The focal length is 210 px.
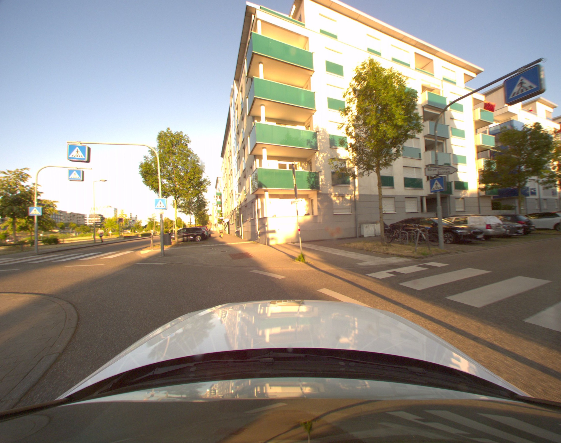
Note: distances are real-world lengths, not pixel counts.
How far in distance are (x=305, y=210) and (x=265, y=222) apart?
4003 millimetres

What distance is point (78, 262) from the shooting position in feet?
34.0

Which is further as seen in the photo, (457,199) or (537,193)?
(537,193)

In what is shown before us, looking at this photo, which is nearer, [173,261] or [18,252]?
[173,261]

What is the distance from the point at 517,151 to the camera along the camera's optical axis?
52.2 feet

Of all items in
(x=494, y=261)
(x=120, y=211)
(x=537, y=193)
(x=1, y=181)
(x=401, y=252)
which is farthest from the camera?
(x=120, y=211)

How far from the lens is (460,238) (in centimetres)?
1061

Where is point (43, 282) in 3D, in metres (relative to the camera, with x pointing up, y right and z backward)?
(-1.81, -7.06, -6.16)

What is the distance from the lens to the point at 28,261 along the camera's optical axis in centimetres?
1072

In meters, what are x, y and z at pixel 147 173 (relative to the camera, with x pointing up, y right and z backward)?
(3.37, -9.89, -15.19)

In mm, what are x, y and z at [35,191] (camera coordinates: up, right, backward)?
(2362, -20751, -17473)

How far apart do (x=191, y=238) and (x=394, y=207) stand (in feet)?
63.9

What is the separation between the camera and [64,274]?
7289 mm

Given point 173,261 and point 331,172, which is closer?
point 173,261

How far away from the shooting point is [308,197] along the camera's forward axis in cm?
1627

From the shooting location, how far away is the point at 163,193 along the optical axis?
16075mm

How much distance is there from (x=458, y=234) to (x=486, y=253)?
2611mm

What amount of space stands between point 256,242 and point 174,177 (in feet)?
25.7

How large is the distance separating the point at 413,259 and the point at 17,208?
1031 inches

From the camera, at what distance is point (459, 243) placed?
1104 centimetres

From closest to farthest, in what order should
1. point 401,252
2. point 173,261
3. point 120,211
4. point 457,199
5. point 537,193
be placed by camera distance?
point 401,252 → point 173,261 → point 457,199 → point 537,193 → point 120,211

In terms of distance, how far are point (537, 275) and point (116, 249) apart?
2285 centimetres

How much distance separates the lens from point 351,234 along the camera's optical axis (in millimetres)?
16018
